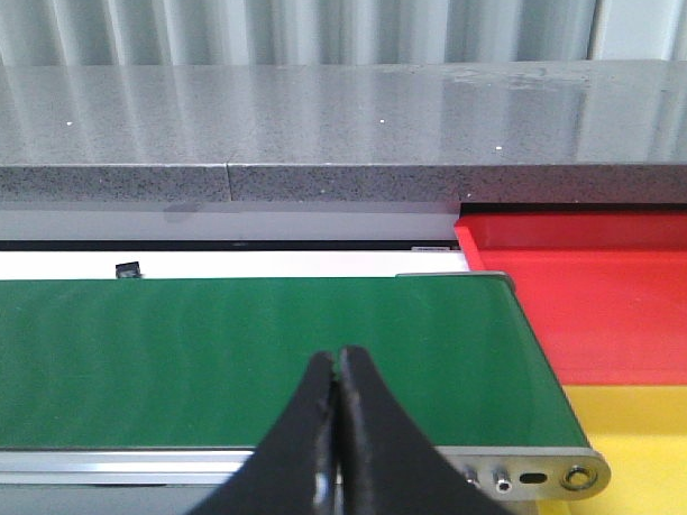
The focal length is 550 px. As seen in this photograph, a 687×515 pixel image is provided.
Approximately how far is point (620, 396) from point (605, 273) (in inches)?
7.84

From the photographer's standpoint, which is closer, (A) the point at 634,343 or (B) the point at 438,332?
(B) the point at 438,332

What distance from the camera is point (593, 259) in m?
0.53

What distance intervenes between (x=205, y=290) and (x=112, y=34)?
76.9 cm

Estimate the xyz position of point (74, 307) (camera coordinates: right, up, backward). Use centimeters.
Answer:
(-17.0, -3.2, -35.0)

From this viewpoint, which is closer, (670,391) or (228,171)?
(670,391)

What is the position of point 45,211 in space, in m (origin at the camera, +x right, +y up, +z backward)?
(-0.302, 0.047, -0.559)

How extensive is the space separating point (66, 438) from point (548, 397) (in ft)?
0.75

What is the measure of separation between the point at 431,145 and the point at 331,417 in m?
0.49

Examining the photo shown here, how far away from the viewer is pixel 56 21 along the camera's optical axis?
3.093ft

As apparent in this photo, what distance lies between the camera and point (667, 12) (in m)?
0.89

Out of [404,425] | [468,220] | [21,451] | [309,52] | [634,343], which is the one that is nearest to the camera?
[404,425]

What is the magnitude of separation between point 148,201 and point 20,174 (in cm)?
11.8

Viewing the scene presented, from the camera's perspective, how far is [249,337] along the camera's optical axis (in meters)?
0.32

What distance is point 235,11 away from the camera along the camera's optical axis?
915 millimetres

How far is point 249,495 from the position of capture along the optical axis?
2.62 inches

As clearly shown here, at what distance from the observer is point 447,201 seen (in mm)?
523

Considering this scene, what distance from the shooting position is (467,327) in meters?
0.33

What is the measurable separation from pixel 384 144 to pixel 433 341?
289 millimetres

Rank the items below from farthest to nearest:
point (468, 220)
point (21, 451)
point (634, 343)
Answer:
point (468, 220), point (634, 343), point (21, 451)

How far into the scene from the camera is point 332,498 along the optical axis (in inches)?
2.88

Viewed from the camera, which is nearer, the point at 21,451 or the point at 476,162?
the point at 21,451

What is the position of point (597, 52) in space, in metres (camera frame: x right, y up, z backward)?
(0.418, 0.338, -0.915)
